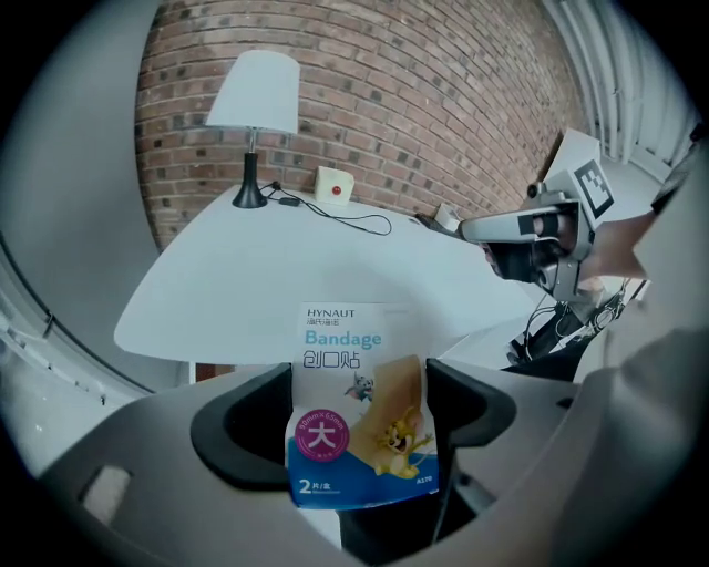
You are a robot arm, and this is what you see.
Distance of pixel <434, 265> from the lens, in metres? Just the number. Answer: 0.446
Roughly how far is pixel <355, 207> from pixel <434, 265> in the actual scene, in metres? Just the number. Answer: 0.353
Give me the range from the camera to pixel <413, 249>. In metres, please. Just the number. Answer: 0.475
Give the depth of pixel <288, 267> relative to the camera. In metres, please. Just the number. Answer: 0.267
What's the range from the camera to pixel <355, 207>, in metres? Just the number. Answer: 0.592
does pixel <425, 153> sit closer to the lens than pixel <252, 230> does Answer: no
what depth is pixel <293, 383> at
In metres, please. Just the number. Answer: 0.091
